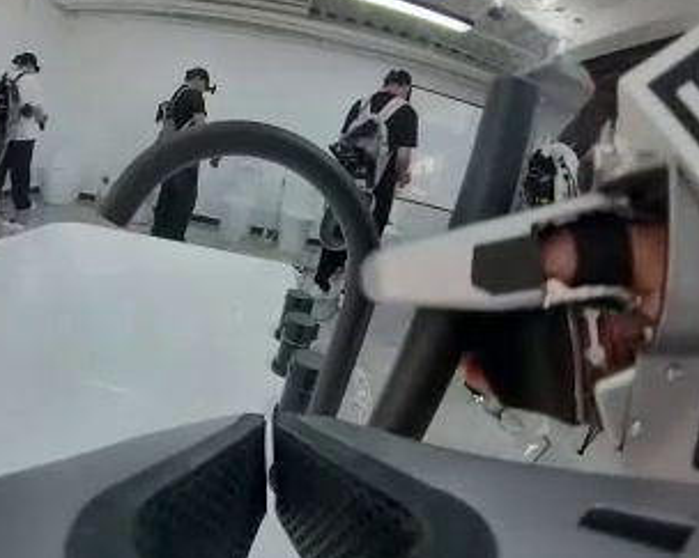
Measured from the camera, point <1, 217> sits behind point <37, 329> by 1.4 metres.
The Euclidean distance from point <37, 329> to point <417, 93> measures 2.7 metres.
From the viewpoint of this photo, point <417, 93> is 2.5 metres away.
